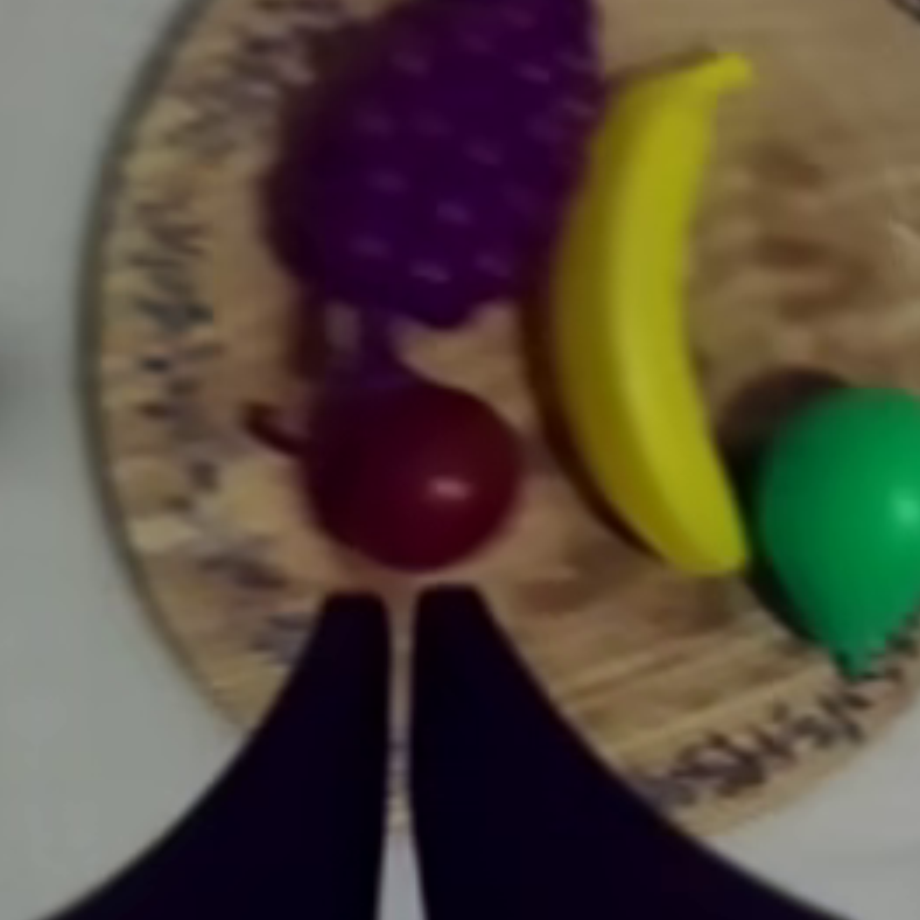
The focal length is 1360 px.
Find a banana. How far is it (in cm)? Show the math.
Pixel: (620, 257)
Edges: (645, 543), (652, 74)
Size in pixels = √((652 - 645)² + (543 - 74)²) = 469 px
Actual size ≈ 13.3 cm
Depth = focal length · actual size / size in pixels = 1360 · 13.3 / 469 = 38.6 cm
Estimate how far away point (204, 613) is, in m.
0.360
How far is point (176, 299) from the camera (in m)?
0.353
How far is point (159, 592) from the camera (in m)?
0.356
